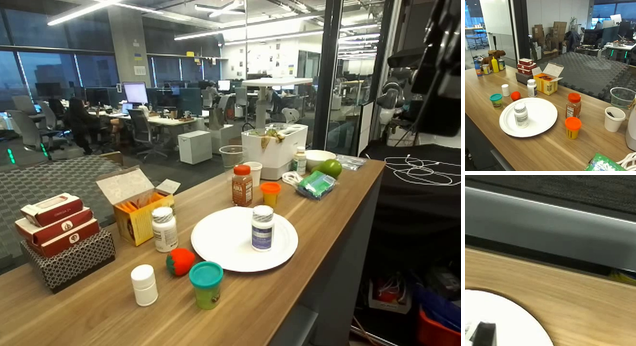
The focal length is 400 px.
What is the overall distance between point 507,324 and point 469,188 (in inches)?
35.03

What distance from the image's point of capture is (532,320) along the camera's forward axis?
491 mm

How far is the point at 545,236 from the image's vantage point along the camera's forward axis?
1332 millimetres

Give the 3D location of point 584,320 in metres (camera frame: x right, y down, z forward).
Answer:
(0.042, 0.075, 0.498)

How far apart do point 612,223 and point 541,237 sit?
0.237 meters

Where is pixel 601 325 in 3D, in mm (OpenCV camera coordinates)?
(63, 82, 497)

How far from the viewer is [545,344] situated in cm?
50.0

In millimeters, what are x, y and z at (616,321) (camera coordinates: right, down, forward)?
(81, 75, 492)

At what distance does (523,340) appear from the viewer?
0.517m

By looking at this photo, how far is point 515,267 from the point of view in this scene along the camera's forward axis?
485mm

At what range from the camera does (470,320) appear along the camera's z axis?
51.4 centimetres

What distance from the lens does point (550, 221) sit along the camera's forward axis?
1.313 meters

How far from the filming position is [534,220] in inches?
51.91

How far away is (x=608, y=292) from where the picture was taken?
18.89 inches

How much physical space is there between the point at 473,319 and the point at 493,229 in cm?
86.0
